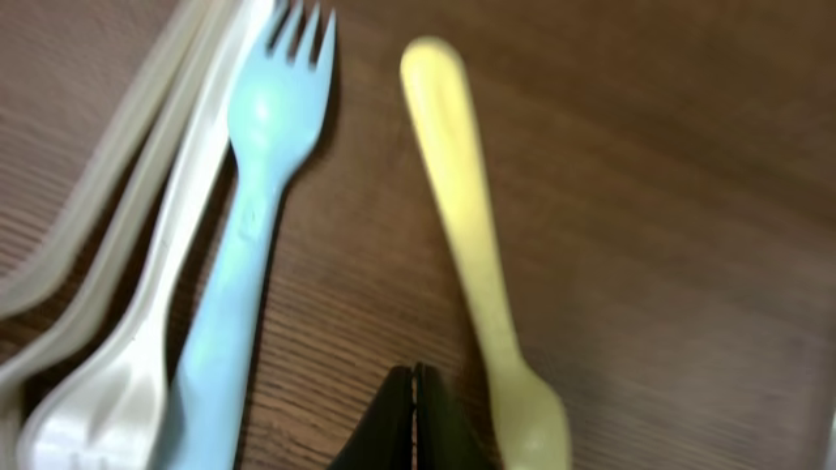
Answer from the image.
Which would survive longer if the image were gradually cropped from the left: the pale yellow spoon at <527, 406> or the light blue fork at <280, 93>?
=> the pale yellow spoon
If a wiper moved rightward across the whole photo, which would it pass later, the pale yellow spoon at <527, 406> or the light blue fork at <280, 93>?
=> the pale yellow spoon
